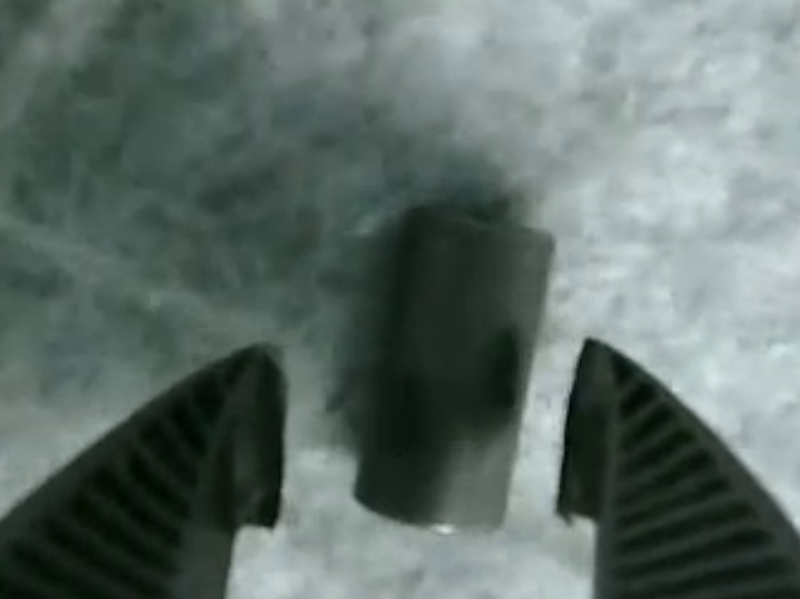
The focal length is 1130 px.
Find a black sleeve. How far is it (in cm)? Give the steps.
Position in the image: (450, 364)
Edge pixels: (418, 526), (475, 218)
Size in pixels = sqrt((475 - 418)^2 + (526 - 218)^2) = 313 px
Physical size: about 3.4 cm
Distance = focal length * physical size / size in pixels = 1130 * 3.4 / 313 = 12.3 cm
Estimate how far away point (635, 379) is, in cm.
11.5
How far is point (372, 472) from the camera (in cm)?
12.7
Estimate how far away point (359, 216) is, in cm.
13.3
